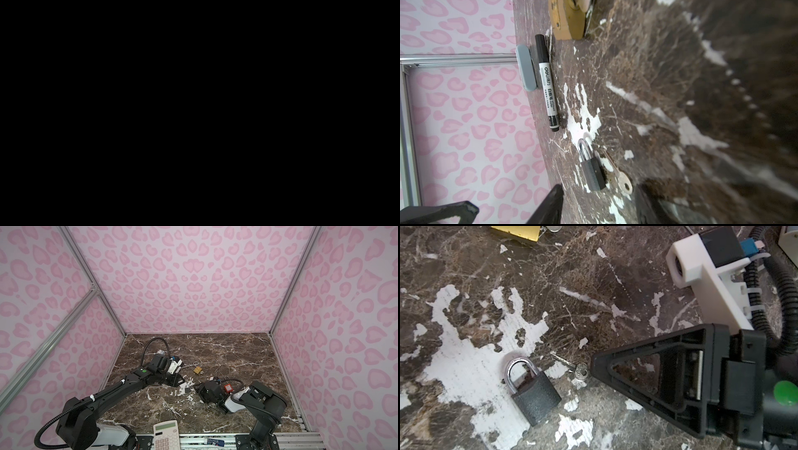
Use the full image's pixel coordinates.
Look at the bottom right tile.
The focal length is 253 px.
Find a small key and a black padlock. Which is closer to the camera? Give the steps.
Small key: at (575, 366), depth ~ 23.1 cm
Black padlock: at (535, 391), depth ~ 20.2 cm
Comparison: 20.2 < 23.1
Answer: black padlock
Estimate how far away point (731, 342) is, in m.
0.161
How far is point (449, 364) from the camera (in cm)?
18.9
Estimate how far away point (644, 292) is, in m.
0.270
